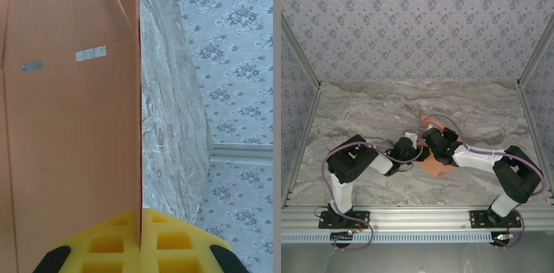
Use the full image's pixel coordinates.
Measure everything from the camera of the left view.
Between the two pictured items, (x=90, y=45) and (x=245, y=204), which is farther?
(x=245, y=204)

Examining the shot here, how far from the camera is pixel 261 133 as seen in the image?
0.59 meters

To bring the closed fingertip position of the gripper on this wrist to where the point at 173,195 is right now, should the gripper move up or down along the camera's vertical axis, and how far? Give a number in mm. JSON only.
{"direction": "down", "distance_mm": 69}

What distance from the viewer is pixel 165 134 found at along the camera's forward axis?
0.36 m

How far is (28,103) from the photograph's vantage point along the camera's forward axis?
15.1cm

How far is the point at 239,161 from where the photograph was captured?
64.3 centimetres

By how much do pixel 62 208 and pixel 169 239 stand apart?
10.4 cm

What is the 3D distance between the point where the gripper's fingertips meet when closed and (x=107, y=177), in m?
0.06

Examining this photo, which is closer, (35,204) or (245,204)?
(35,204)

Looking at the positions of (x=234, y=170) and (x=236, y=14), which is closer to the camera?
(x=236, y=14)

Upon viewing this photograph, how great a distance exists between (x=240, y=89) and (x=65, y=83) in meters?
0.47

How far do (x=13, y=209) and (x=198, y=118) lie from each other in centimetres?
42.9

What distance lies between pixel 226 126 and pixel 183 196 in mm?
279

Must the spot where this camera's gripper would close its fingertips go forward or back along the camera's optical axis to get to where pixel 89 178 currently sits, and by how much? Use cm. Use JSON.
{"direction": "forward", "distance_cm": 5.5}

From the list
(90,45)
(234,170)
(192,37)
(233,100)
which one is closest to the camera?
(90,45)

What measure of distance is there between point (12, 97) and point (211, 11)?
0.40 metres

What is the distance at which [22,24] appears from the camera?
0.15 m

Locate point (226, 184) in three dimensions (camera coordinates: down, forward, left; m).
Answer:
(0.134, 0.616, -0.250)

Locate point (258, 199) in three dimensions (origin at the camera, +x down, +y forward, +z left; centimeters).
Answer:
(15.8, 55.3, -30.8)

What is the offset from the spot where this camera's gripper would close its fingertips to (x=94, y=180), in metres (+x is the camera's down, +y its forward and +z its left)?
(-0.007, 0.054, 0.029)

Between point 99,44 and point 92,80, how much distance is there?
0.02 meters

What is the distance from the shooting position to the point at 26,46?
0.15 metres

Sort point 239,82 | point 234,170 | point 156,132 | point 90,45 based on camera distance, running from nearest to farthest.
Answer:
point 90,45, point 156,132, point 239,82, point 234,170

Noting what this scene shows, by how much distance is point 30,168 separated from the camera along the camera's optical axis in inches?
6.05

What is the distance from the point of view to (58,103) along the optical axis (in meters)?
0.15

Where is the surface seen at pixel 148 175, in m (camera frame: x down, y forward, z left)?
(0.056, 0.316, -0.017)

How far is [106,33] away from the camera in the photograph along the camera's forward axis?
0.14 m
